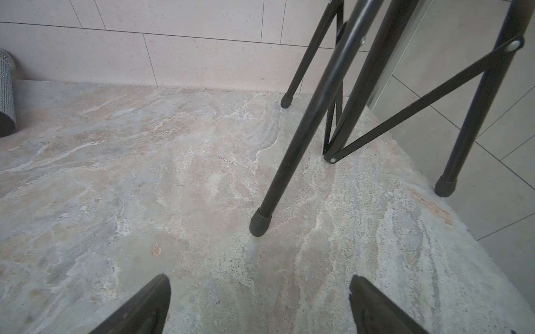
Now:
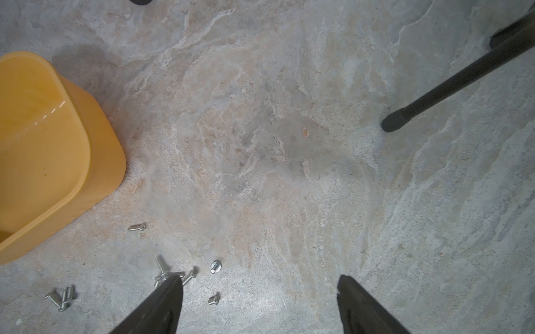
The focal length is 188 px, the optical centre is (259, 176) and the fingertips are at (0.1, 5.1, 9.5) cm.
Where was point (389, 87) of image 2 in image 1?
[254, 193]
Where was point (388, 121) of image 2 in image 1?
[252, 223]
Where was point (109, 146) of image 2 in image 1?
out of view
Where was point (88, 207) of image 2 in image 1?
out of view
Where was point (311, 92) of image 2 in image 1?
[170, 203]
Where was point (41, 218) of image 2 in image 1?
out of view
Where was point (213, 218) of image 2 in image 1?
out of view
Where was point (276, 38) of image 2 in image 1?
[141, 160]
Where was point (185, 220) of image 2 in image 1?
out of view
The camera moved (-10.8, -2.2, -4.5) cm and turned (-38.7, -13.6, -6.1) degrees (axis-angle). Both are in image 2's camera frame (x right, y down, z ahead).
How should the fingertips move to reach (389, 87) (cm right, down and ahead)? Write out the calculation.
Match in image 1: (254, 193)
Lens distortion: small
Corrected for the turn = (254, 193) rotated by (38.7, 13.6, 6.1) degrees = (311, 52)
Disparity in x = 311 - 389 = -78 px
Pixels from centre = 311 - 259 = 52 px
Depth = (focal length × move right - pixels from centre × move ahead) / disparity = (188 × (-10.8) - 52 × (-4.5)) / (-78) = (-2030.4 - (-234)) / (-78) = -1796.4 / (-78) = 23.0 cm
Right of the camera ≈ 15.9 cm
Down from the camera ≈ -10.2 cm
From the fingertips = (right, down, depth) - fingertips = (15.9, -10.2, 23.0) - (0.1, 5.1, 9.5) = (15.8, -15.3, 13.5) cm
If I closed now, would that point be between the fingertips? no
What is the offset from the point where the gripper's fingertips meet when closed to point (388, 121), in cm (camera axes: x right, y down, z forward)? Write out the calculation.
Match in image 1: (252, 223)
Lens distortion: small
Corrected for the turn = (252, 223) rotated by (38.7, 13.6, 6.1) degrees = (302, 90)
Disparity in x = 302 - 388 = -86 px
Pixels from centre = 302 - 259 = 43 px
Depth = (focal length × move right - pixels from centre × move ahead) / disparity = (188 × (-10.8) - 43 × (-4.5)) / (-86) = (-2030.4 - (-193.5)) / (-86) = -1836.9 / (-86) = 21.4 cm
Right of the camera ≈ 14.7 cm
Down from the camera ≈ -5.9 cm
From the fingertips = (right, down, depth) - fingertips = (14.7, -5.9, 21.4) - (0.1, 5.1, 9.5) = (14.6, -11.0, 11.9) cm
If I closed now, would that point be between the fingertips? no
